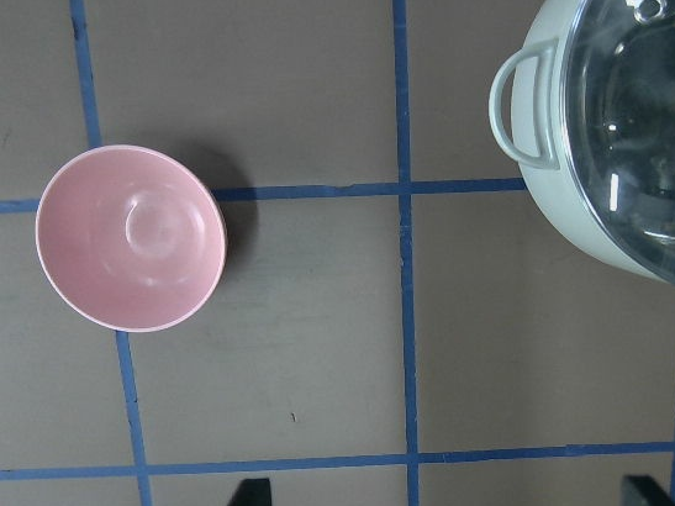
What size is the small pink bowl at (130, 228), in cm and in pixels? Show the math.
Real size ~ 13.4 cm
Edges: (61, 169), (199, 307)
Apparent size = sqrt((199 - 61)**2 + (307 - 169)**2) = 195 px
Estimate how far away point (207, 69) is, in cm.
43.7
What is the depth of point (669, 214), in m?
0.416
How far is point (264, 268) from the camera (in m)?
0.469
